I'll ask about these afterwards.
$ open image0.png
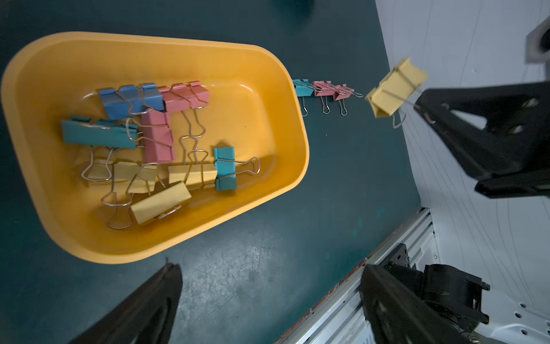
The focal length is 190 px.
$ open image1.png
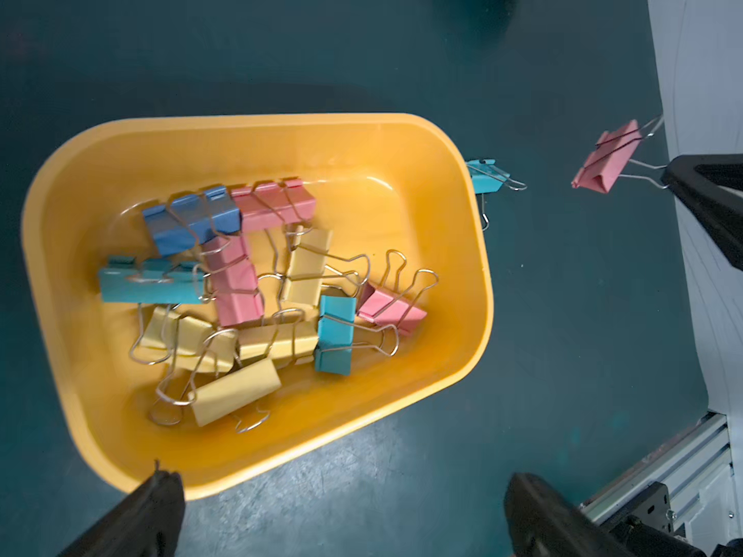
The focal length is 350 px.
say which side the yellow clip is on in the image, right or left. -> Left.
